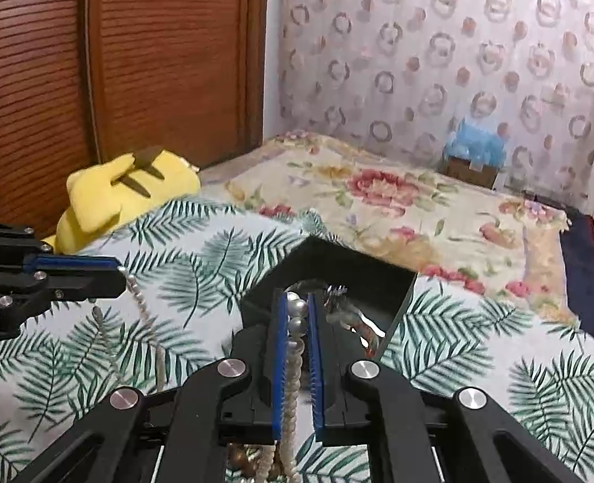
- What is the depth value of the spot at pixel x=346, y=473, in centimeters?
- 22.2 cm
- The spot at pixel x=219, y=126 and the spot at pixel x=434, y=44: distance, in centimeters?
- 136.4 cm
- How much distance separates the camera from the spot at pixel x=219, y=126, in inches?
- 52.1 in
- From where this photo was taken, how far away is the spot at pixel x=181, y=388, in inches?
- 2.9 in
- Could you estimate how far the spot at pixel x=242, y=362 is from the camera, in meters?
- 0.083 m
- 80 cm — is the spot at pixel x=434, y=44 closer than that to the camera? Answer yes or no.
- no
